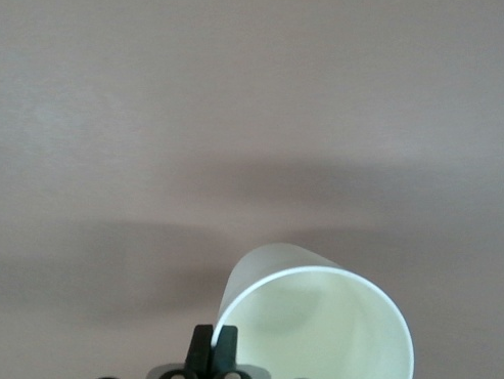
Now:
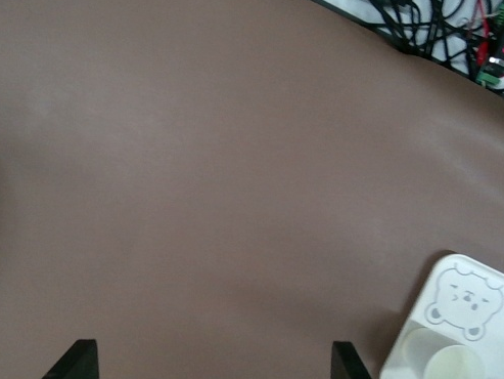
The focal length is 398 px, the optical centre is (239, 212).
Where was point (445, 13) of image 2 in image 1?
out of view
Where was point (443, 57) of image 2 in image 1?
out of view
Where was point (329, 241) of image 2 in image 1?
[454, 115]
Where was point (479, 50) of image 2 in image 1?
out of view
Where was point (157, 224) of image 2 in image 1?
[152, 191]
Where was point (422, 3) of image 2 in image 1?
out of view
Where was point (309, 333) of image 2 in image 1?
[462, 280]
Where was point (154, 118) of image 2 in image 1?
out of view
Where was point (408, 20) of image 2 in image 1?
out of view
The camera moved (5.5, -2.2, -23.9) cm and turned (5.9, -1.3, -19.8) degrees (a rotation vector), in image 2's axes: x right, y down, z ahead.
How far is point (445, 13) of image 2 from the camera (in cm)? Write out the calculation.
In image 1: out of view, so can't triangulate
Depth ≈ 51.7 cm
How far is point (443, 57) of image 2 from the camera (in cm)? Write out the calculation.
In image 1: out of view, so can't triangulate
Depth ≈ 52.3 cm
